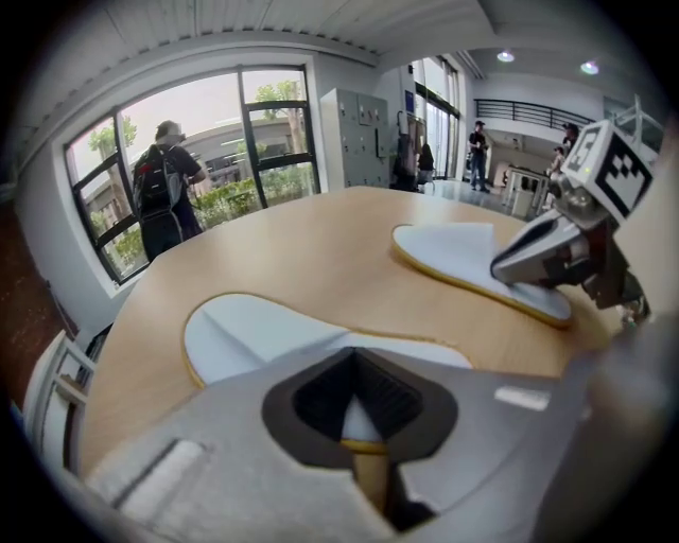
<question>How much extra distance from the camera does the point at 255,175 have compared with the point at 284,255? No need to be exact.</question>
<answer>~5 feet</answer>
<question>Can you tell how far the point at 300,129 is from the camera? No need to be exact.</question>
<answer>~6 feet</answer>
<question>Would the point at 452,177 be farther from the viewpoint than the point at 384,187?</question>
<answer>yes</answer>
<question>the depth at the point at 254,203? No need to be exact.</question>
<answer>~6 feet</answer>
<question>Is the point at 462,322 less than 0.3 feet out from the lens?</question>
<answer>no</answer>
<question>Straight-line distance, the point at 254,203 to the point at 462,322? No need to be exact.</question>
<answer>~8 feet</answer>
